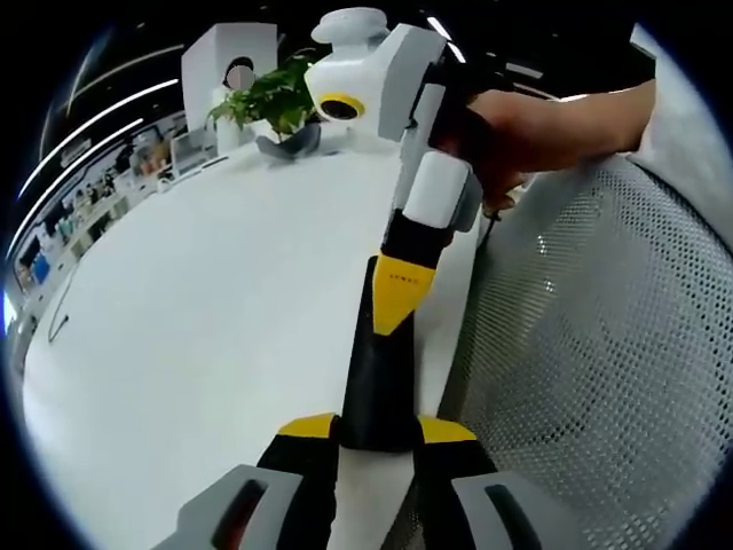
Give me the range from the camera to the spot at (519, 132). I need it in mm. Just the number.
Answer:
98
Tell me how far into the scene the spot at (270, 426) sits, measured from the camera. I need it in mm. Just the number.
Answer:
119
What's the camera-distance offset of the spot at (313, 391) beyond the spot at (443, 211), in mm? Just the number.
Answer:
42
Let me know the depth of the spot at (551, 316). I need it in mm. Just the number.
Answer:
121
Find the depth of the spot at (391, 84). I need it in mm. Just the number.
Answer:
87
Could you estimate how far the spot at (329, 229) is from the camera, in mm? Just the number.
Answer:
267
